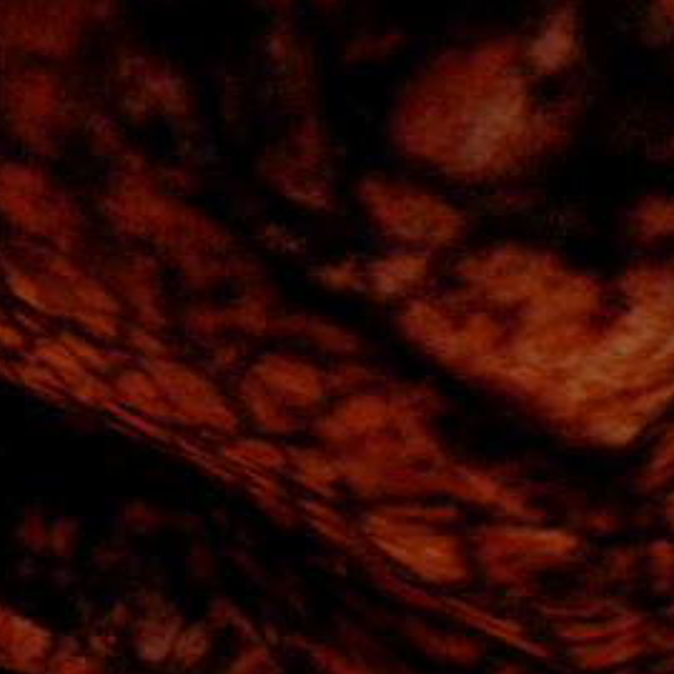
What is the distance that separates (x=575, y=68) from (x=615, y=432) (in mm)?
1378

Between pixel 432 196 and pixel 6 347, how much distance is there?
253 cm

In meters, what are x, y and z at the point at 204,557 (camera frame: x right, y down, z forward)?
(-0.98, 1.59, 5.64)

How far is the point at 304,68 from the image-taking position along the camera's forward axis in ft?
7.39

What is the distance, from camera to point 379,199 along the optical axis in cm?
248

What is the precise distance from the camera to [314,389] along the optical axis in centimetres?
305

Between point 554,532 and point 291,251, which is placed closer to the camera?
point 291,251

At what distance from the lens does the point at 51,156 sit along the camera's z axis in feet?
7.91

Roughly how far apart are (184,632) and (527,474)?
128 inches

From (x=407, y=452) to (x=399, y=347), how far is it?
1.87ft

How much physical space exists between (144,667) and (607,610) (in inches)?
127

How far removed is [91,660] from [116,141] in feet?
14.8

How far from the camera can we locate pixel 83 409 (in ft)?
14.7

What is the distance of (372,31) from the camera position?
2211 mm

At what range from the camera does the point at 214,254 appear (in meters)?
2.64

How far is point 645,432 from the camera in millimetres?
3122

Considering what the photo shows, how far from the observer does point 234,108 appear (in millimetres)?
2301

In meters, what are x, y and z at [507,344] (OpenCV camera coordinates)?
(0.54, 0.03, 2.85)

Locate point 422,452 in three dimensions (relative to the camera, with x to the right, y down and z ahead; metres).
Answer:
(0.30, 0.46, 3.26)
